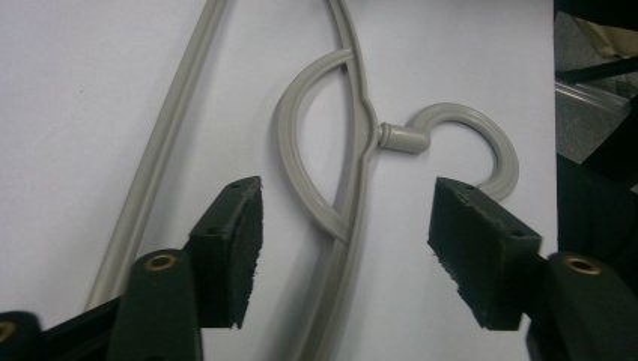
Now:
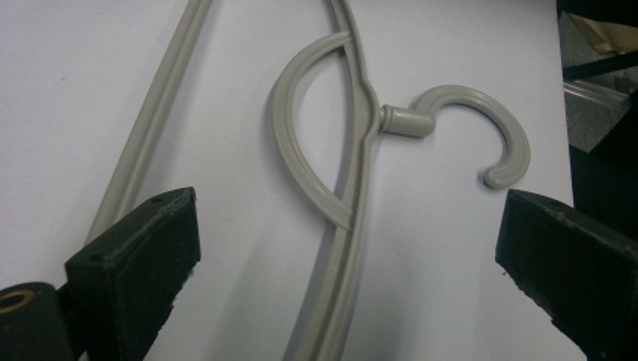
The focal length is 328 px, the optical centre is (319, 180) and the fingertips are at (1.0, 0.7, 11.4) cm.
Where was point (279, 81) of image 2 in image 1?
[284, 98]
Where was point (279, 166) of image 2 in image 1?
[282, 179]
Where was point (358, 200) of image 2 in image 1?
[356, 215]
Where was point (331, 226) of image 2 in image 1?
[329, 238]
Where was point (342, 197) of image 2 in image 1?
[340, 211]
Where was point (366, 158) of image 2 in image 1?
[364, 174]
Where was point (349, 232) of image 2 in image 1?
[346, 244]
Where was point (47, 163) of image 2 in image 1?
[68, 173]
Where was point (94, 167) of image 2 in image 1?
[112, 179]
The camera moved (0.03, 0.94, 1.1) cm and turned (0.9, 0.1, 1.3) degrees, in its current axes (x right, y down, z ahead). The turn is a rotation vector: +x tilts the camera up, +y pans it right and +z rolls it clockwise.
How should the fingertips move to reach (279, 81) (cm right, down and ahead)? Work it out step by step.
Match in image 1: (284, 98)
Lens distortion: small
Corrected for the turn = (284, 98) rotated by (-0.9, -0.1, -1.3) degrees = (282, 104)
Disparity in y = 104 - 81 = 23 px
Pixels from centre = 104 - 180 = -76 px
Depth = (focal length · move down - pixels from centre · move ahead) / disparity = (328 · 0.94 - (-76) · 1.1) / 23 = (308.32 - (-83.6)) / 23 = 391.92 / 23 = 17.0 cm
Right of the camera = (x - centre x) · depth / focal length = (279 - 319) · 17.0 / 328 = -2.1 cm
Down from the camera = (y - centre y) · depth / focal length = (81 - 180) · 17.0 / 328 = -5.1 cm
From the fingertips = (right, down, depth) - fingertips = (-2.1, -5.1, 17.0) - (1.0, 0.7, 11.4) = (-3.1, -5.8, 5.6) cm
Would the fingertips close on that exact spot? no
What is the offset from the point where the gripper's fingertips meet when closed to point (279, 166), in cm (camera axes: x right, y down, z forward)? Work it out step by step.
Match in image 1: (282, 179)
Lens distortion: small
Corrected for the turn = (282, 179) rotated by (-0.9, -0.1, -1.3) degrees = (281, 185)
Disparity in y = 185 - 166 = 19 px
Pixels from centre = 185 - 180 = 5 px
Depth = (focal length · move down - pixels from centre · move ahead) / disparity = (328 · 0.94 - 5 · 1.1) / 19 = (308.32 - 5.5) / 19 = 302.82 / 19 = 15.9 cm
Right of the camera = (x - centre x) · depth / focal length = (279 - 319) · 15.9 / 328 = -1.9 cm
Down from the camera = (y - centre y) · depth / focal length = (166 - 180) · 15.9 / 328 = -0.7 cm
From the fingertips = (right, down, depth) - fingertips = (-1.9, -0.7, 15.9) - (1.0, 0.7, 11.4) = (-2.9, -1.4, 4.5) cm
Would the fingertips close on that exact spot? no
